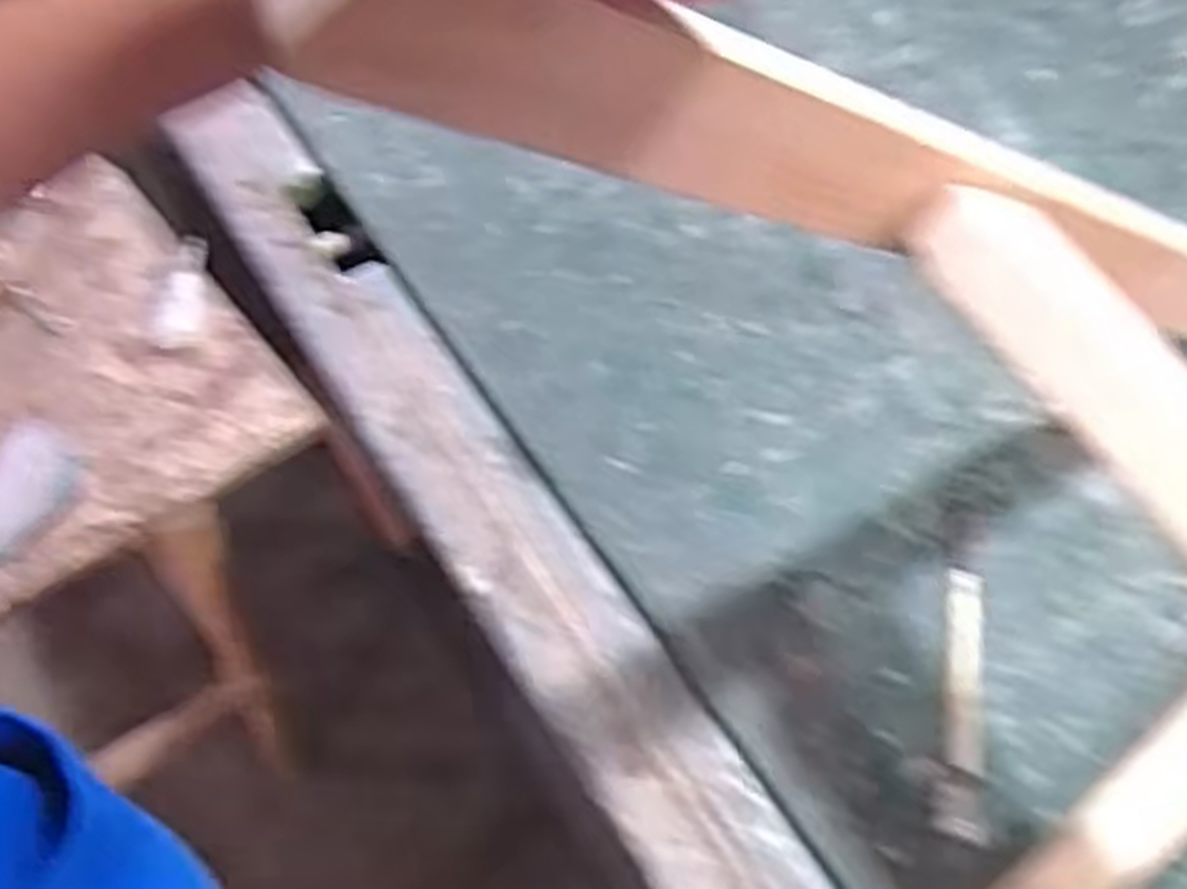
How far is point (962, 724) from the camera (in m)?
0.660
